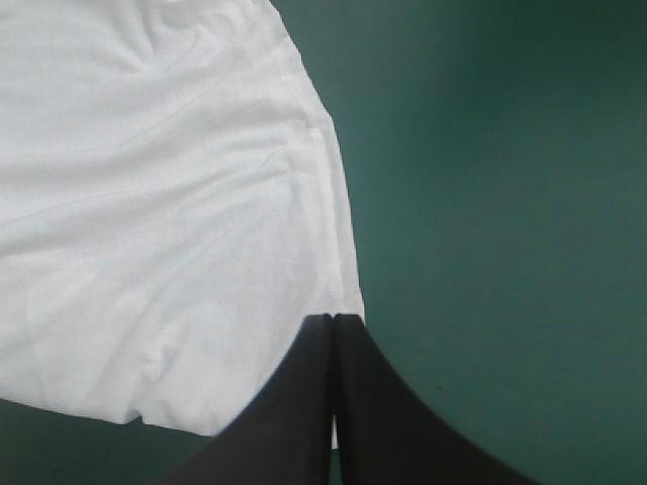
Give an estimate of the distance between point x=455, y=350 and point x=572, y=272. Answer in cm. 9.5
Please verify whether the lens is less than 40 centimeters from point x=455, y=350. yes
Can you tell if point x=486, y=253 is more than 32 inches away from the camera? no
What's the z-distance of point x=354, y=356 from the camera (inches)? 3.8
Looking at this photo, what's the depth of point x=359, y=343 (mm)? 101
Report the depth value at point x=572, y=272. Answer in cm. 33.2
